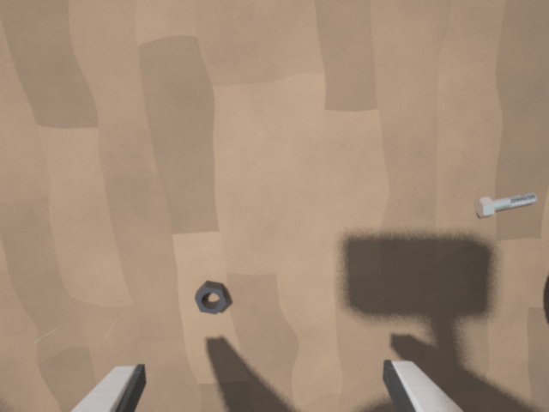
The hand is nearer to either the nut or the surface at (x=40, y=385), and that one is the nut.
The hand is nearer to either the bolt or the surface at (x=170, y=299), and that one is the surface at (x=170, y=299).
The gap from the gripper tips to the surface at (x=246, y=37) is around 12 cm.
